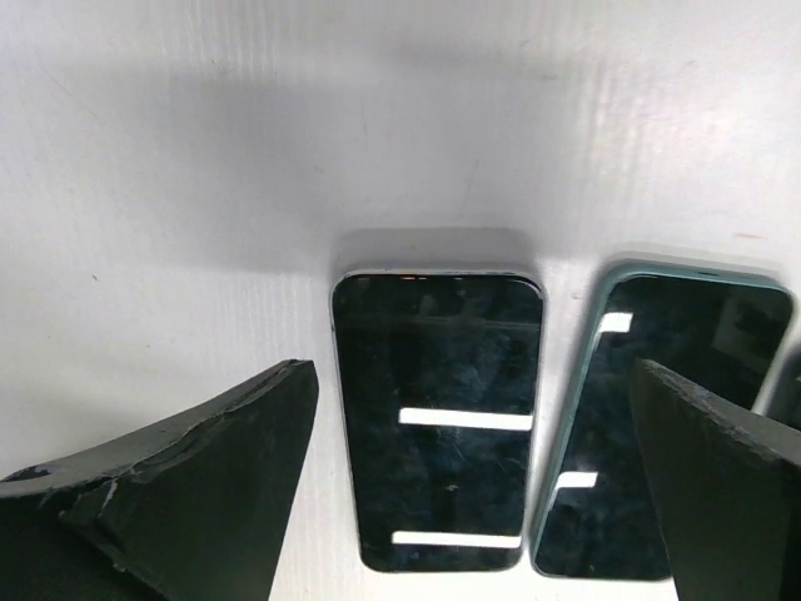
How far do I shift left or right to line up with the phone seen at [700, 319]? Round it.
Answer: About 3 in right.
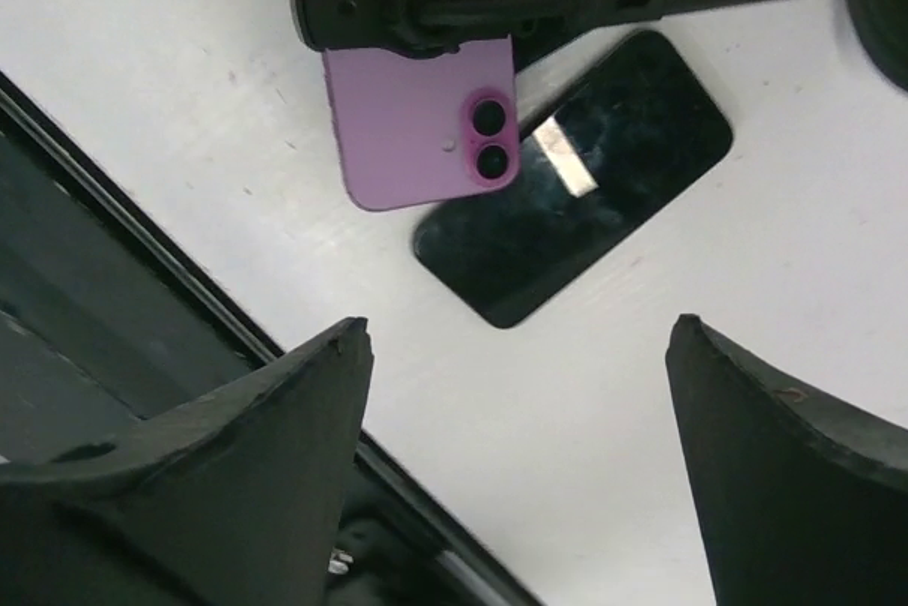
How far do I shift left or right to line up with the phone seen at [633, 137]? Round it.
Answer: About 2 in right.
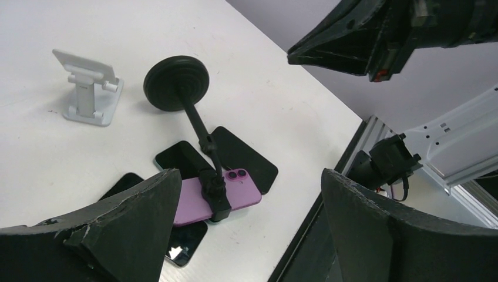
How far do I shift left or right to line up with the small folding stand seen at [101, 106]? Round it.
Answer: About 10 in left.
